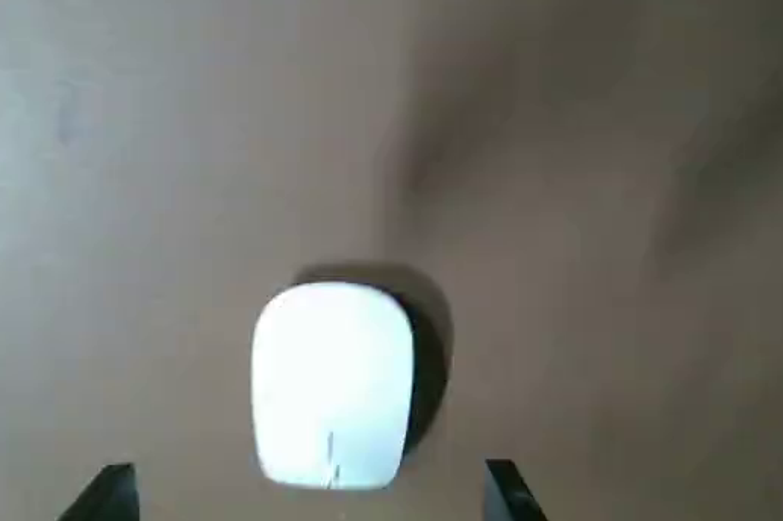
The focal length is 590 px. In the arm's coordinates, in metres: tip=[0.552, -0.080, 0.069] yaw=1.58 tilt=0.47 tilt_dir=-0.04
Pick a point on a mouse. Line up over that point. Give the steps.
Mouse: pixel (333, 358)
Where the gripper would land: (326, 331)
Error right in the picture ≈ 0.002 m
Error up in the picture ≈ -0.011 m
Picture right, in the arm's axes = (cos(yaw), sin(yaw)) = (cos(1.58), sin(1.58)) = (-0.009, 1.000)
Picture up, in the arm's axes = (-sin(yaw), cos(yaw)) = (-1.000, -0.009)
Move = error right · picture right + error up · picture up = 0.002 · (-0.009, 1.000) + (-0.011) · (-1.000, -0.009) = (0.011, 0.002) m
Target = tip + move = (0.552, -0.080) + (0.011, 0.002) = (0.563, -0.078) m
Length of the move = √(0.011² + 0.002²) = 0.011 m
Lined up already (within 0.02 m)? 0.011 < 0.02, so yes
